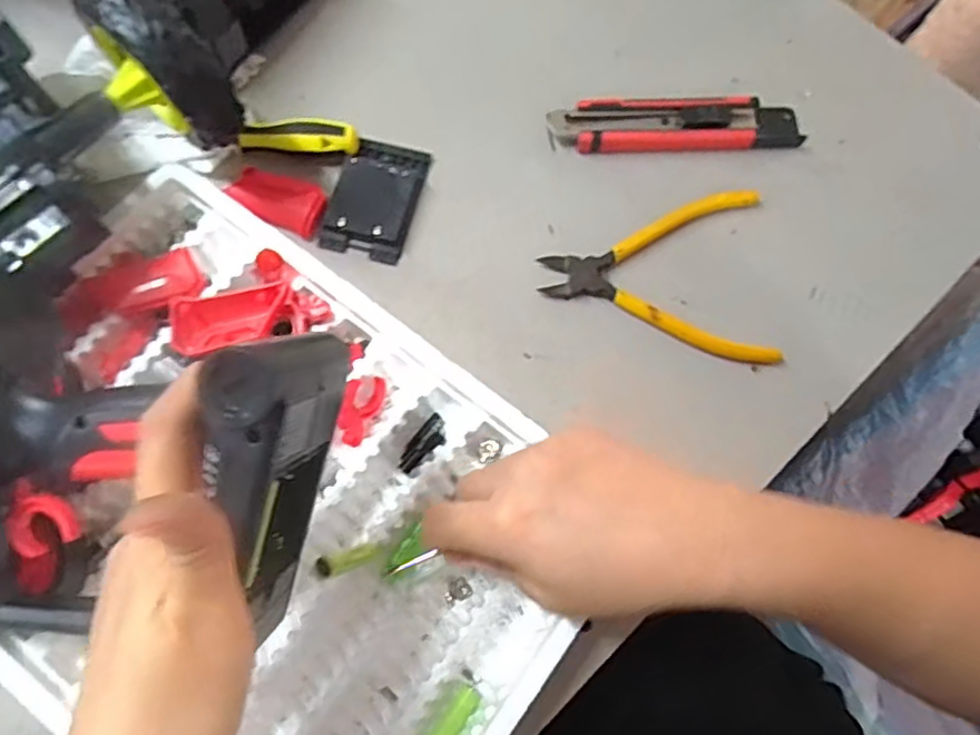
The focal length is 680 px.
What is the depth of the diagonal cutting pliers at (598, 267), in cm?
42.6
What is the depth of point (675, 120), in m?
0.446
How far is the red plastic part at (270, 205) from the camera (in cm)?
43.4
